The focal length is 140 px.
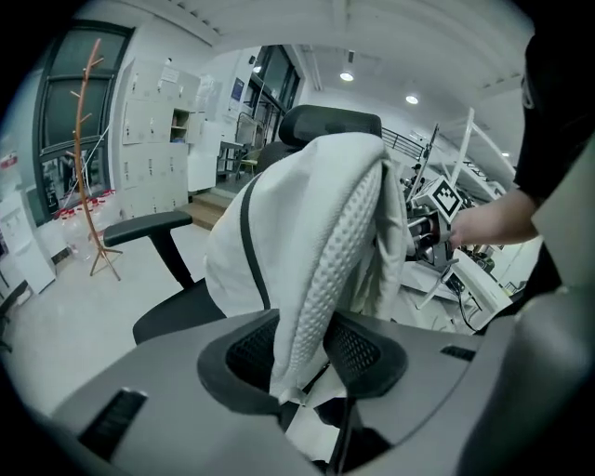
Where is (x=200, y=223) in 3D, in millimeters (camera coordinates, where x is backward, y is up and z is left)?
(-1549, 211, 1237)

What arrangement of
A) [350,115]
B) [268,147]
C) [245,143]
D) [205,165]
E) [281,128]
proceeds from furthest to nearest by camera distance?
1. [245,143]
2. [205,165]
3. [268,147]
4. [281,128]
5. [350,115]

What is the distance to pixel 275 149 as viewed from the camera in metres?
0.51

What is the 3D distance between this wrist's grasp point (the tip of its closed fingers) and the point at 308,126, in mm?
527

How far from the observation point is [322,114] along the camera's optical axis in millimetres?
380

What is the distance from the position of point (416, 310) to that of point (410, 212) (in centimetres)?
170.2

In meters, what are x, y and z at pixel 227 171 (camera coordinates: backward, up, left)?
(-2.670, 1.488, 1.549)

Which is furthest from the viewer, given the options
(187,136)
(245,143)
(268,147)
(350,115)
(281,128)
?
(245,143)

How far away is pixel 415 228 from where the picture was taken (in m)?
0.22

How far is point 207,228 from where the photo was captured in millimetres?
1540

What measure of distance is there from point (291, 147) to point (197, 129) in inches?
71.74

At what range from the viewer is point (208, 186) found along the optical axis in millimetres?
2016

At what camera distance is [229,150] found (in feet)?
8.30

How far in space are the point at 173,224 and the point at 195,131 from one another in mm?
1944

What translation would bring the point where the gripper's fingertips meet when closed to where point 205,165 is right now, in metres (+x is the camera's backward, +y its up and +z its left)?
(-1.677, 1.201, 1.441)

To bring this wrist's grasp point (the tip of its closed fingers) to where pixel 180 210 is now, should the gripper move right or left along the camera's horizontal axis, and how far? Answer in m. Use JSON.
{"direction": "left", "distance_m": 1.628}

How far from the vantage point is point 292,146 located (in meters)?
0.47

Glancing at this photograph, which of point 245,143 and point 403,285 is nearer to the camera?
point 403,285

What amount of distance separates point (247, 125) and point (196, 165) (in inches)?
78.60

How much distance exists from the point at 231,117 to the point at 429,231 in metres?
3.70

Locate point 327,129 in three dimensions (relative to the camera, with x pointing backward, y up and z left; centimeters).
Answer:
(-38.8, 36.4, -9.3)

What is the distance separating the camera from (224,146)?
220.2 cm

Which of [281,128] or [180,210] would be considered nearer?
[281,128]

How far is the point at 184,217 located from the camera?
32.9 centimetres

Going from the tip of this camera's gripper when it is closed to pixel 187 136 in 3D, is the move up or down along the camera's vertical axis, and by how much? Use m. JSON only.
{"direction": "up", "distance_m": 1.424}

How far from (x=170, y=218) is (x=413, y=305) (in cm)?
209.3

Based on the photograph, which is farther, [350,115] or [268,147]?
[268,147]
